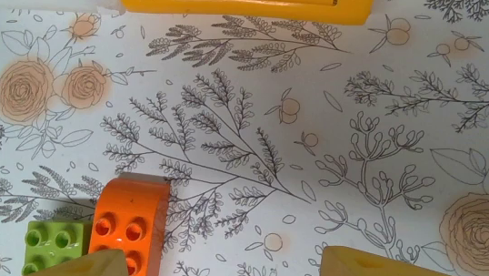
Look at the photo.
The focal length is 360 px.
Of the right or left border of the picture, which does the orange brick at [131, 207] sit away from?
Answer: right
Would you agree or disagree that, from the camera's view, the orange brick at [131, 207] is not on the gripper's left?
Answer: disagree
